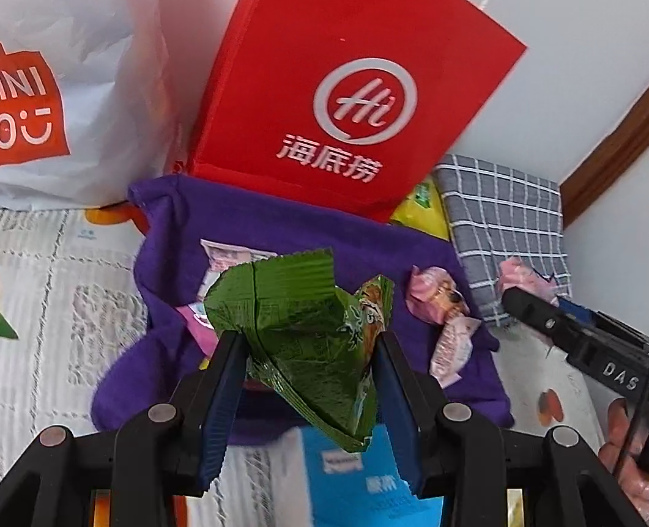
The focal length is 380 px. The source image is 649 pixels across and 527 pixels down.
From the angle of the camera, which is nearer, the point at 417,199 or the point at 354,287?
the point at 354,287

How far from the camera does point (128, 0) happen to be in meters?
0.148

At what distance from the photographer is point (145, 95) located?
22.0 cm

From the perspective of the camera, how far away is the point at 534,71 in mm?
406

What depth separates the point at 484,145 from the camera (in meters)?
0.509

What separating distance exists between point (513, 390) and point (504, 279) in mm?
252

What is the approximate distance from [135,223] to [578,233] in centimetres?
77.5

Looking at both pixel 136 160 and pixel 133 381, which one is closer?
pixel 133 381

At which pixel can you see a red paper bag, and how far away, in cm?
[345,78], 25.6 cm

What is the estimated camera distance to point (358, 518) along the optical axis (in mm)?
184

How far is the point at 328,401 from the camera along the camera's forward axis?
0.110 metres

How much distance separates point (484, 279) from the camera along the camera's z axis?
1.389 ft

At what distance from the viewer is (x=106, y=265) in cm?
25.7

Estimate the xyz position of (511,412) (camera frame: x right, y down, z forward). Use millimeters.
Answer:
(218, 175, 375)

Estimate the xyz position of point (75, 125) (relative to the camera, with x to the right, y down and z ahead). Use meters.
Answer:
(-0.159, -0.087, 0.191)

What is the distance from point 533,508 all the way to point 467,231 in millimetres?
410

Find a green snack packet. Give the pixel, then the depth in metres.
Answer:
(309,335), 0.102 metres

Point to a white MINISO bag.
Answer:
(9, 23)

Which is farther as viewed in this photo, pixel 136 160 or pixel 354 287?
pixel 354 287

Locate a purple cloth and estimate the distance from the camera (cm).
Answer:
(168, 243), 26.8 cm

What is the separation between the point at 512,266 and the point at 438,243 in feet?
0.686
